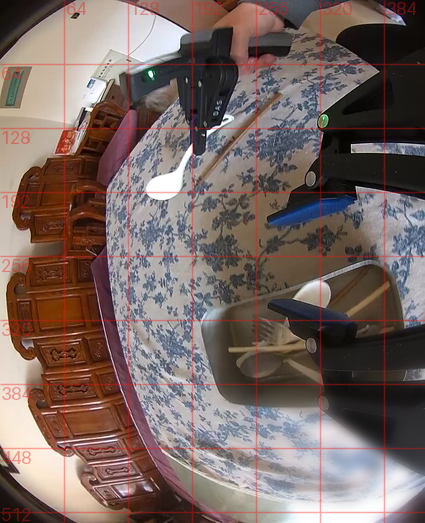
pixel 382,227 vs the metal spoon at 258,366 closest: Pixel 382,227
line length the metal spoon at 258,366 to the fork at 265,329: 4.7 centimeters
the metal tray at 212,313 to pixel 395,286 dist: 19.7 centimeters
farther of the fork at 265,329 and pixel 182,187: Pixel 182,187
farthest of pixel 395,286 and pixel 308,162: Pixel 308,162
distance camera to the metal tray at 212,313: 23.2 centimeters
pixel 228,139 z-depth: 27.7 centimeters
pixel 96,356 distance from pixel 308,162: 130.5 centimeters
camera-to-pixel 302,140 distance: 20.3 centimeters
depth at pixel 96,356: 92.5 centimeters
